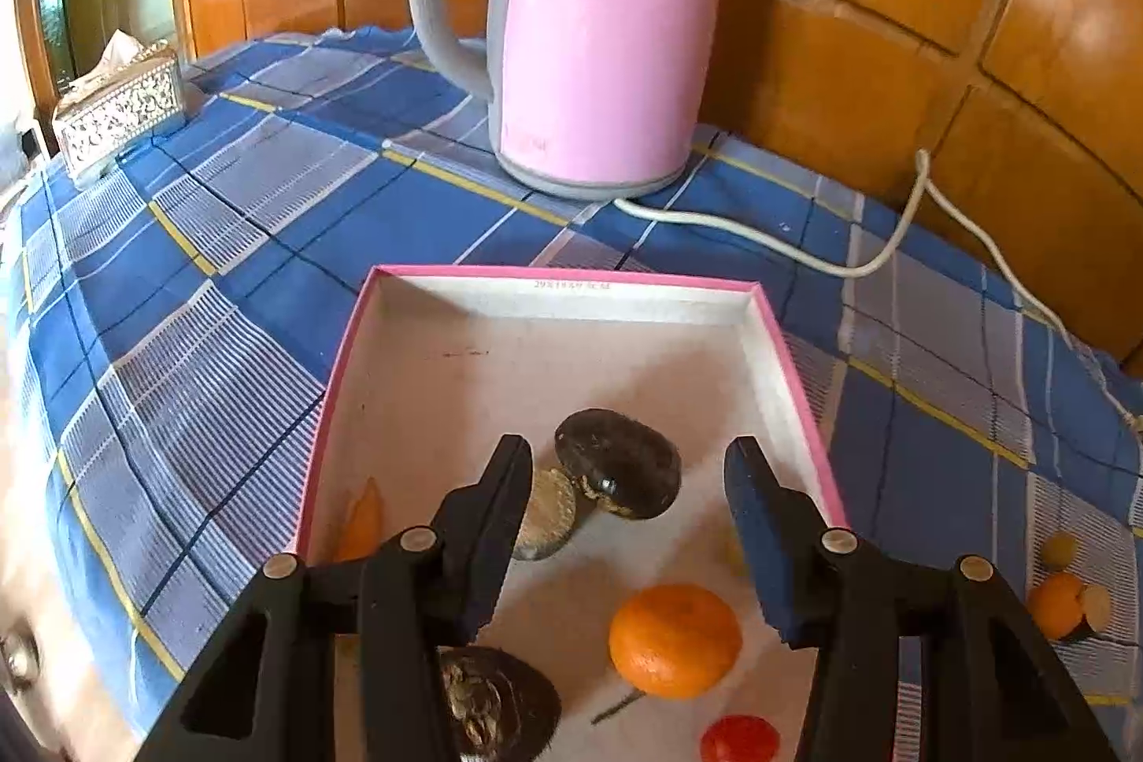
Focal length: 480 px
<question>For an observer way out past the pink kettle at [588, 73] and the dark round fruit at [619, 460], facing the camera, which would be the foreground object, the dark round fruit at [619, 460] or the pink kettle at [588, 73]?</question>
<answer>The pink kettle.</answer>
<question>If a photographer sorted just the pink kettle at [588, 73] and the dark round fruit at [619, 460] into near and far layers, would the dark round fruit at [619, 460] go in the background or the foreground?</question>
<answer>The foreground.</answer>
